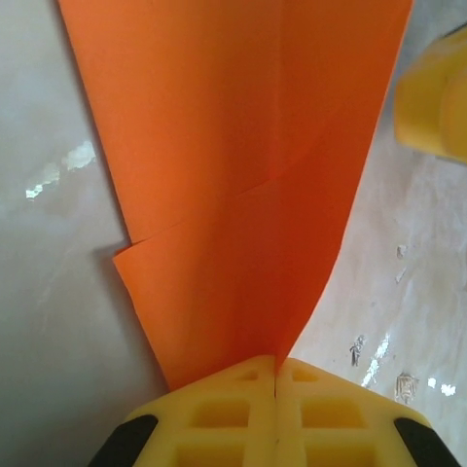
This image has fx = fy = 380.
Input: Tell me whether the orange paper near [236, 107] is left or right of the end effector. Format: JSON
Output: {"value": "left"}
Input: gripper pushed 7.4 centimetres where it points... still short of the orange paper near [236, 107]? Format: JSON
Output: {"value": false}
